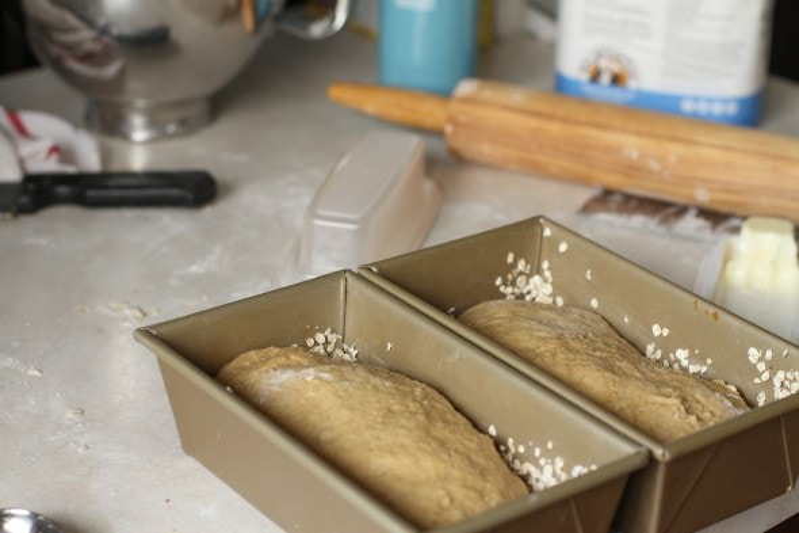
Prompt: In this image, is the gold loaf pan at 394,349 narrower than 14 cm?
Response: Yes

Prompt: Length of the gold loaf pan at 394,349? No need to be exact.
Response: around 24 cm

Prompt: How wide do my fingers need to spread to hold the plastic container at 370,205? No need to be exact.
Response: Just about 7 cm.

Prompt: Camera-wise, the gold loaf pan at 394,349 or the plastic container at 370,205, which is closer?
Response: Should be the gold loaf pan.

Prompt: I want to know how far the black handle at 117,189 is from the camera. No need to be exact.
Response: 124 cm.

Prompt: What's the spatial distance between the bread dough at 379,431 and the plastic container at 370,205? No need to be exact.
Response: I'd say 27 cm.

